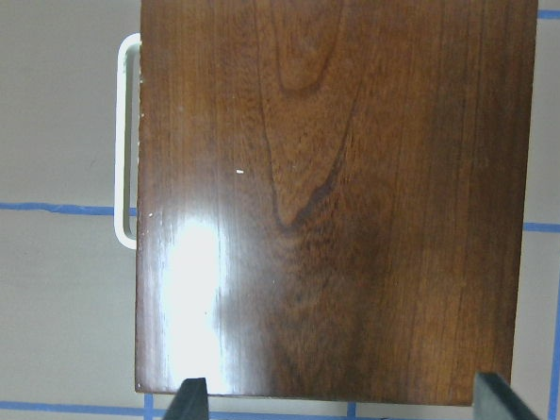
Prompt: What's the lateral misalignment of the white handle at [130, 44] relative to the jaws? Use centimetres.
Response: 14.6cm left.

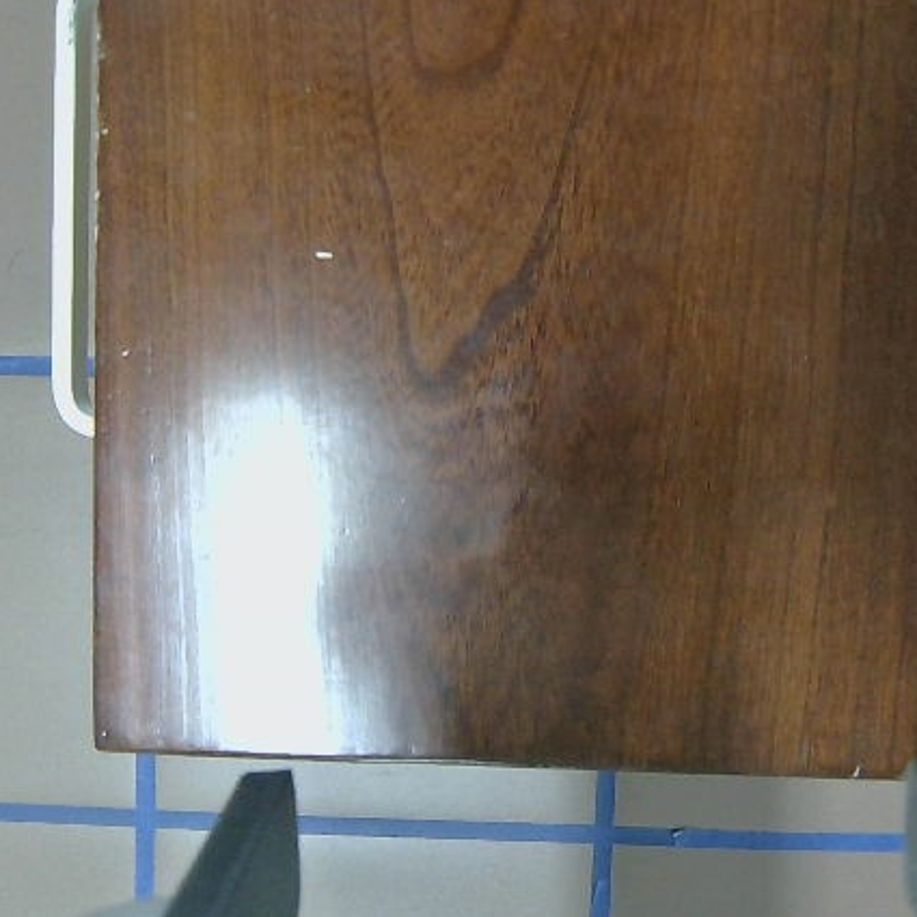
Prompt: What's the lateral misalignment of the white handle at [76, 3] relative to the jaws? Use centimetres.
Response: 16.7cm left.

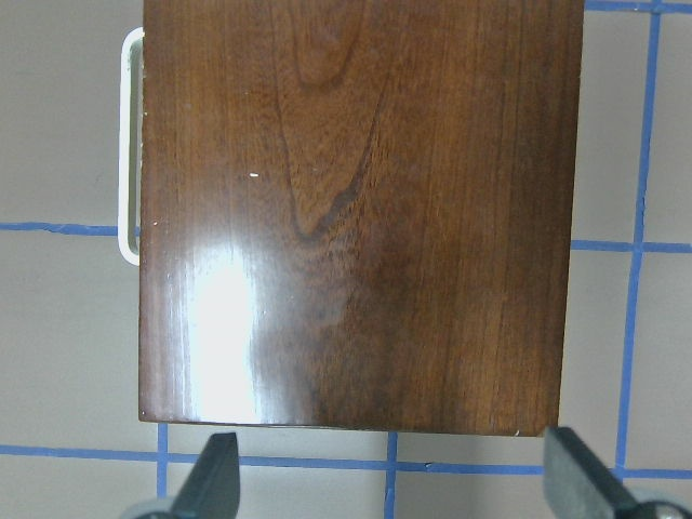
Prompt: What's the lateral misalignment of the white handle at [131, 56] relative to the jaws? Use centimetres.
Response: 17.3cm left.

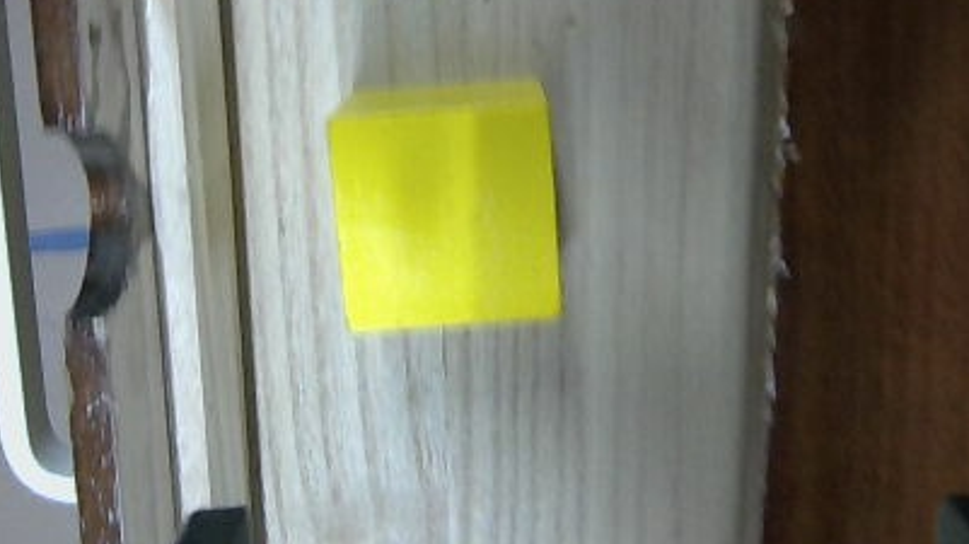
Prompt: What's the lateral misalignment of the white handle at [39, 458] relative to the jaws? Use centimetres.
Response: 12.7cm left.

